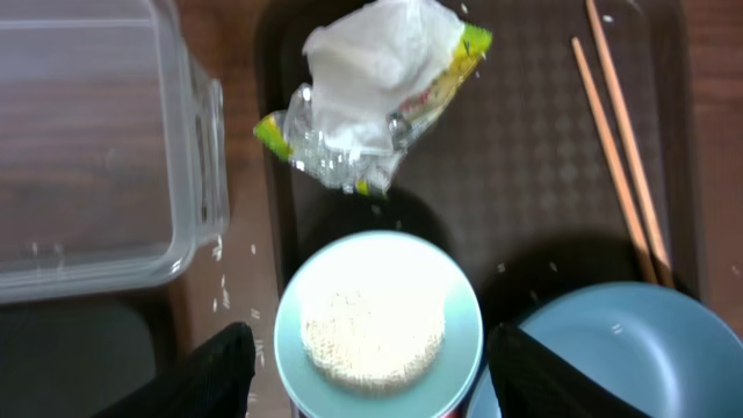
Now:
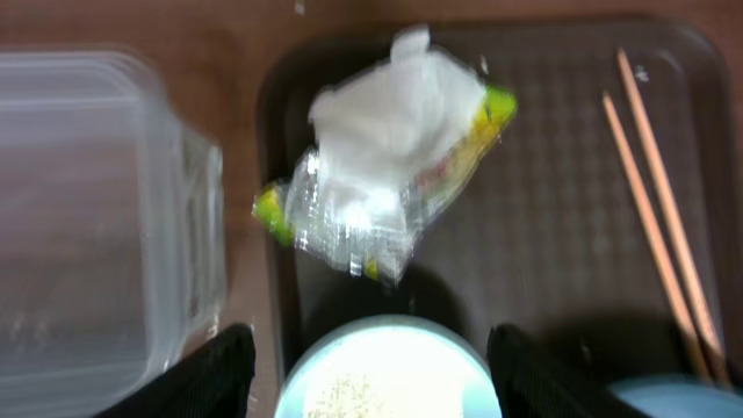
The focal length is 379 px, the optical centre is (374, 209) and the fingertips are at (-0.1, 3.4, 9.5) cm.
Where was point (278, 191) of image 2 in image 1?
[275, 116]
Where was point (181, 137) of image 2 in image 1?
[189, 62]
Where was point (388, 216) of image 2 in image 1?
[376, 139]
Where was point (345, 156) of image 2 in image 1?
[337, 85]
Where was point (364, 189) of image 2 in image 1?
[354, 115]
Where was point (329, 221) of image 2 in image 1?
[323, 144]
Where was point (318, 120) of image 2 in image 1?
[312, 51]
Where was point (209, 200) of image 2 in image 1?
[213, 125]
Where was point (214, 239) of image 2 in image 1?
[218, 160]
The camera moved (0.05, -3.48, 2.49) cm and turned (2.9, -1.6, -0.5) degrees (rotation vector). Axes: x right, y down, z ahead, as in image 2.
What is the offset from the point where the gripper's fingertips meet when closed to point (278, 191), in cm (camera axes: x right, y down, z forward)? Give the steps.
Same point in image 1: (275, 116)
Lens distortion: small
Without the rotation = (275, 116) rotated by (-2.9, 1.6, 0.5) degrees = (288, 136)
Parallax in y = 136 − 191 = -55 px
Pixels from centre = 136 − 209 = -73 px
Depth = (focal length × move down − pixels from centre × move ahead) / parallax = (379 × (-3.48) − (-73) × 2.49) / (-55) = (-1318.92 − (-181.77)) / (-55) = -1137.15 / (-55) = 20.7 cm
Right of the camera = (x − centre x) × depth / focal length = (278 − 374) × 20.7 / 379 = -5.2 cm
Down from the camera = (y − centre y) × depth / focal length = (191 − 209) × 20.7 / 379 = -1.0 cm
From the fingertips = (right, down, depth) − fingertips = (-5.2, -1.0, 20.7) − (-0.1, 3.4, 9.5) = (-5.1, -4.4, 11.2) cm
If I closed now, would that point be between the fingertips? no
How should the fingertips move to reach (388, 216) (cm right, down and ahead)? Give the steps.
Same point in image 1: (376, 139)
Lens distortion: small
Without the rotation = (376, 139) rotated by (-2.9, 1.6, 0.5) degrees = (387, 159)
Parallax in y = 159 − 216 = -57 px
Pixels from centre = 159 − 209 = -50 px
Depth = (focal length × move down − pixels from centre × move ahead) / parallax = (379 × (-3.48) − (-50) × 2.49) / (-57) = (-1318.92 − (-124.5)) / (-57) = -1194.42 / (-57) = 21.0 cm
Right of the camera = (x − centre x) × depth / focal length = (388 − 374) × 21.0 / 379 = 0.8 cm
Down from the camera = (y − centre y) × depth / focal length = (216 − 209) × 21.0 / 379 = 0.4 cm
From the fingertips = (right, down, depth) − fingertips = (0.8, 0.4, 21.0) − (-0.1, 3.4, 9.5) = (0.9, -3.0, 11.5) cm
If I closed now, would that point be between the fingertips? no
